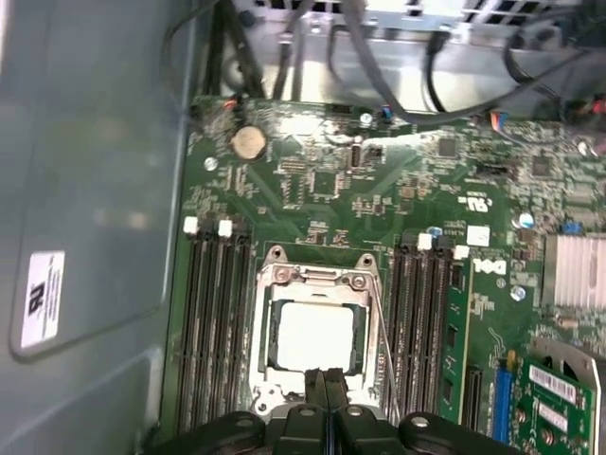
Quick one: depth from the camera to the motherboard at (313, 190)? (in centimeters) 23.4 cm
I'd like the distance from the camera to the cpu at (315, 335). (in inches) 8.7 in
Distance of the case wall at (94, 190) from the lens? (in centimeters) 14.7 cm
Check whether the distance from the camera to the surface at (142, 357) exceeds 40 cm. no
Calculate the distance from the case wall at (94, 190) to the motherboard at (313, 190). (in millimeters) 125 mm
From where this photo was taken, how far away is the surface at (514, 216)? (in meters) 0.228 m
